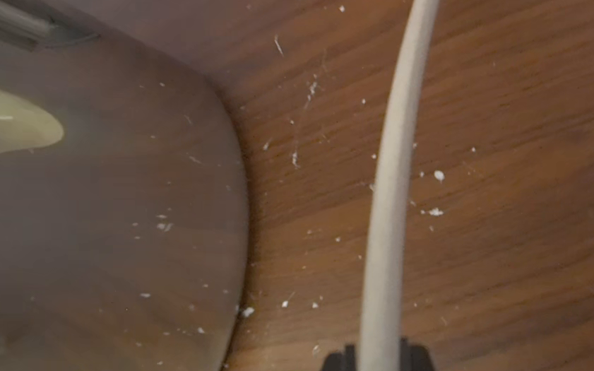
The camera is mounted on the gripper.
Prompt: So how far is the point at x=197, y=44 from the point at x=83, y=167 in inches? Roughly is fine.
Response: 6 in

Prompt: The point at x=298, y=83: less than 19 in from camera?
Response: yes

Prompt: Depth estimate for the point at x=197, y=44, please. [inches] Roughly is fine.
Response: 12 in

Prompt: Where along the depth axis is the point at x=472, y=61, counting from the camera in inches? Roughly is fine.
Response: 8 in

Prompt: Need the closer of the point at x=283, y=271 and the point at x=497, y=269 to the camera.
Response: the point at x=497, y=269

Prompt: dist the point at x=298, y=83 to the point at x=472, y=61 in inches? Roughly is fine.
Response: 4 in

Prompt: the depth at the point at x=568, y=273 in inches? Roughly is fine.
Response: 7 in

